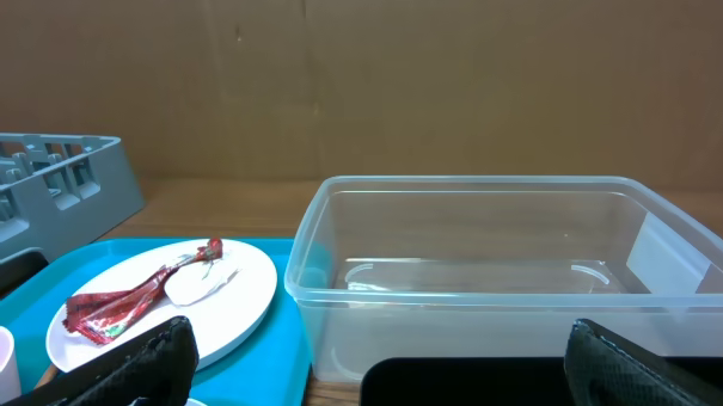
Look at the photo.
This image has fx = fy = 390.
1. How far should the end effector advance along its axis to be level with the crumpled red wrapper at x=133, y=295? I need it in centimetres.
21 centimeters
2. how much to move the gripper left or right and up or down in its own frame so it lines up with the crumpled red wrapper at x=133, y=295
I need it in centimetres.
Left 22 centimeters, down 15 centimeters
